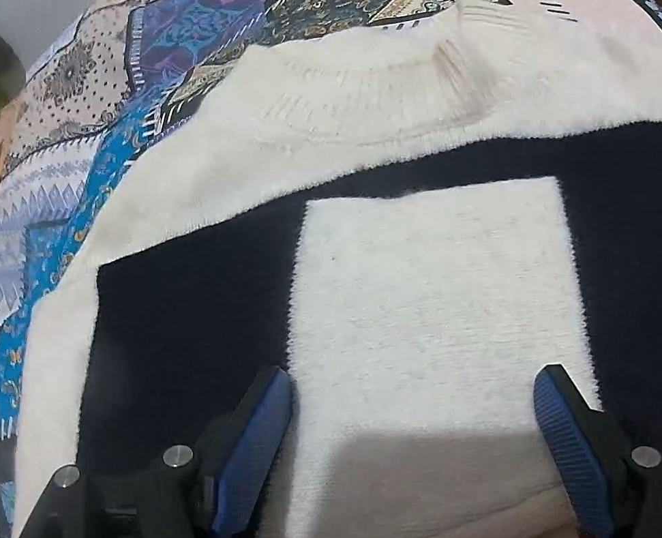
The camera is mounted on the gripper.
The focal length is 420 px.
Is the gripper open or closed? Open
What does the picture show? A cream and black knitted sweater lies on a colourful patterned fabric, with a gripper's two blue-padded fingers in front of it.
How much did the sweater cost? Can't tell from the photo
Is the patterned bed cover near [208, 10] nearer the camera than the surface at [147, 507], or is it the reverse? the surface at [147, 507]
What's the depth of the surface at [145, 484] in this frame? 0.072 m
